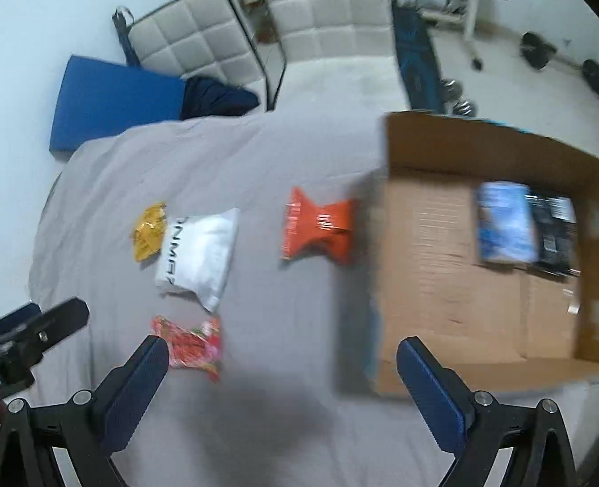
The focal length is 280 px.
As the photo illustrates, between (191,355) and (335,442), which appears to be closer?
(335,442)

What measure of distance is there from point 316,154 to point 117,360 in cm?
45.4

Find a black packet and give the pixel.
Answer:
(554, 233)

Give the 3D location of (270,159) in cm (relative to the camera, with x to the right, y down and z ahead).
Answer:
(-4.1, -12.2, 38.7)

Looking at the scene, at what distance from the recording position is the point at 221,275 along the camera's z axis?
0.35m

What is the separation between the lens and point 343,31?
73.1 cm

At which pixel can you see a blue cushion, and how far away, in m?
(114, 99), 0.585 m

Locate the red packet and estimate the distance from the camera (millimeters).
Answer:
(195,346), 329 millimeters

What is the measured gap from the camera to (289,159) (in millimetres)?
381

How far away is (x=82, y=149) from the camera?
0.50 meters

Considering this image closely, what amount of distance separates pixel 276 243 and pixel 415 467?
0.35m

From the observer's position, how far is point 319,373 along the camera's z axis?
0.973 ft

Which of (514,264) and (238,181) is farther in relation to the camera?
(238,181)

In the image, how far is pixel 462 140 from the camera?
28.1cm

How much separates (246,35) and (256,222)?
750mm

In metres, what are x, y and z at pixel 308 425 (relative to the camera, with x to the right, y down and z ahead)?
(0.014, 0.219, 0.280)

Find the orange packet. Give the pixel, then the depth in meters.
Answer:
(318, 231), 0.333 meters

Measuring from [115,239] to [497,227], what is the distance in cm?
59.0

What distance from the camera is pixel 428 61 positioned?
107.4 centimetres

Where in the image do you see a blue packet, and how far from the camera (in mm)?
(506, 227), 267 mm

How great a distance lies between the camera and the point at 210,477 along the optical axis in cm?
27.7

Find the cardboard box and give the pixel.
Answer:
[561, 159]
